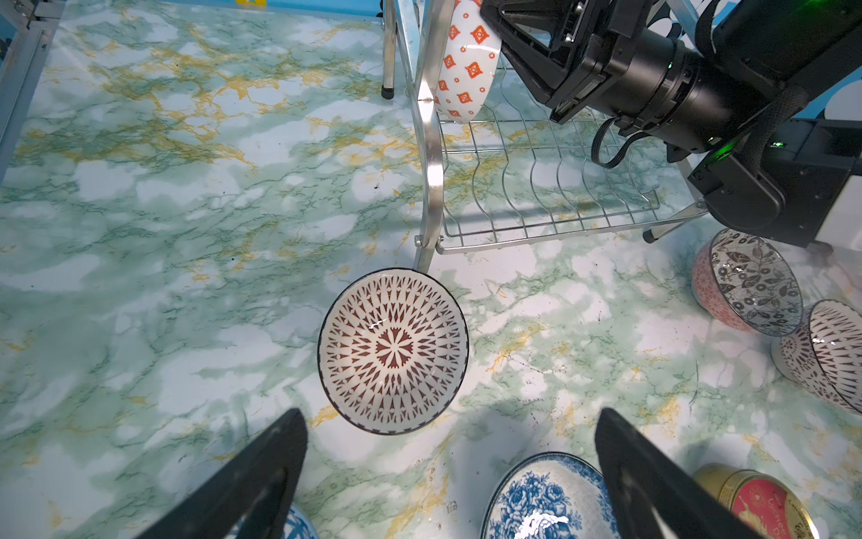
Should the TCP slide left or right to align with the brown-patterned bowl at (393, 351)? Left
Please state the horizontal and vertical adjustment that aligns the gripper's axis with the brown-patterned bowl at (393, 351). Left: 46 millimetres; down: 110 millimetres
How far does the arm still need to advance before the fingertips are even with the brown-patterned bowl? ~145 millimetres
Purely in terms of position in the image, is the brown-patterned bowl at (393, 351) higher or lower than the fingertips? Higher
